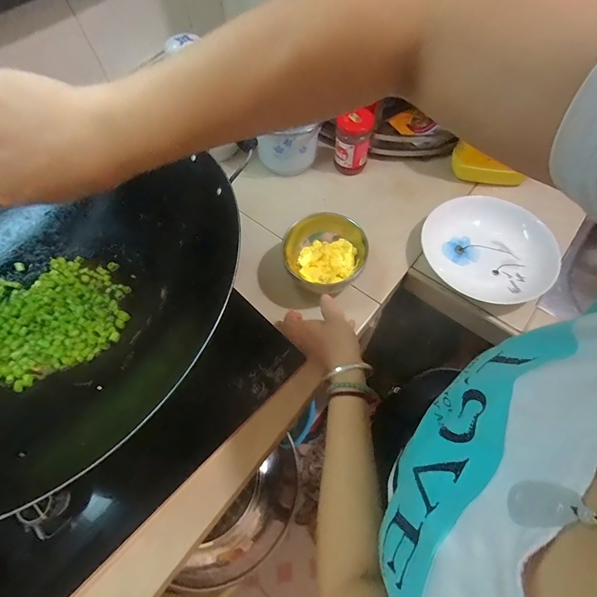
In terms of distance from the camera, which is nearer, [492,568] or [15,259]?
[492,568]

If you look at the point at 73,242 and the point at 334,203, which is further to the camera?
the point at 334,203

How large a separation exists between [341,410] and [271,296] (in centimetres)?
22.8

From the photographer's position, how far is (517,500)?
17.5 centimetres

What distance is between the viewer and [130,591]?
36.5cm

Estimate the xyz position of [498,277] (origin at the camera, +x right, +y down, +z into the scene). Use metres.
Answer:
(0.318, -0.034, 0.520)

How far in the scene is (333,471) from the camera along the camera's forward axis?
1.111 feet

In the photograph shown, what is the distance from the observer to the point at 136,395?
44.4 cm

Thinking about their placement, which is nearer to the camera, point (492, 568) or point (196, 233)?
point (492, 568)

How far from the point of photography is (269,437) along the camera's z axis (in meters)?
0.449

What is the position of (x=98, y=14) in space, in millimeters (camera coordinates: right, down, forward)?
(-313, -448, 529)

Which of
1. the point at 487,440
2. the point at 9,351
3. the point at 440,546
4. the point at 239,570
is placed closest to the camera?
the point at 440,546

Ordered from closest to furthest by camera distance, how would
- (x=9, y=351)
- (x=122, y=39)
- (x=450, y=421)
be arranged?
(x=450, y=421) < (x=9, y=351) < (x=122, y=39)

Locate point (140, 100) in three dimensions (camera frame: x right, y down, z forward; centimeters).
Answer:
(-9.4, -11.8, 20.0)

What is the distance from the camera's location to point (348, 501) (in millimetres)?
323

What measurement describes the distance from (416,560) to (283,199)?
0.554 m

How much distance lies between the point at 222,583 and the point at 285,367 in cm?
63.6

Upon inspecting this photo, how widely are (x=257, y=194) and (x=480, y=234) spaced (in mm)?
394

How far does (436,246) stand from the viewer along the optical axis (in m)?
0.538

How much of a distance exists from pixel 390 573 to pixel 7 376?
420 mm

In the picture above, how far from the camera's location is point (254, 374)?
455 mm

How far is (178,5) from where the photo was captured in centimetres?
58.0

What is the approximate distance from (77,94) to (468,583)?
336 mm
